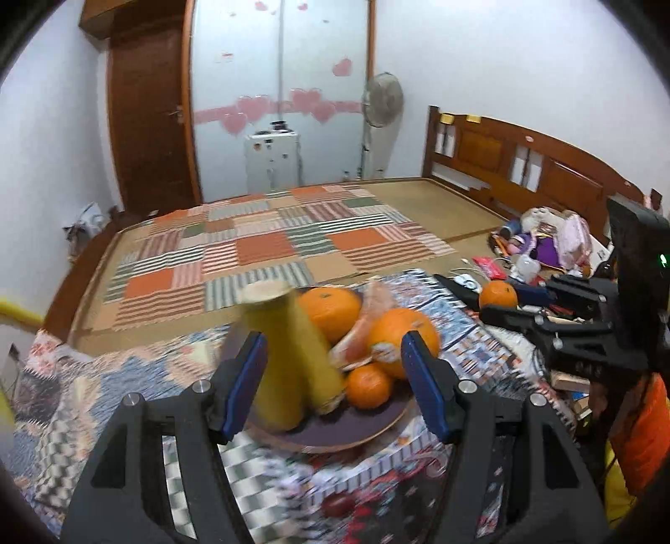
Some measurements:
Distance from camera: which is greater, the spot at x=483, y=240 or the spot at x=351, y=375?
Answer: The spot at x=483, y=240
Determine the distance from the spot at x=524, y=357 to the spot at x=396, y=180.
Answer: Roughly 143.4 centimetres
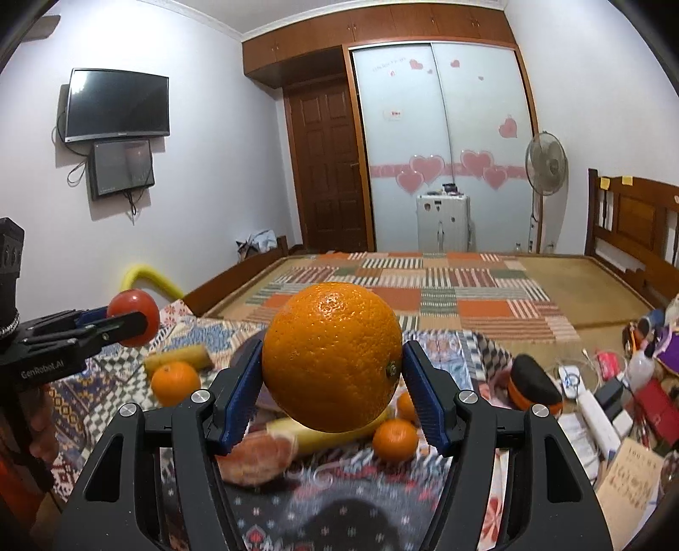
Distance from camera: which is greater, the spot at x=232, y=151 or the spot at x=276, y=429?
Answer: The spot at x=232, y=151
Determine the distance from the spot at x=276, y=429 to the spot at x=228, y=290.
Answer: Roughly 99.0 centimetres
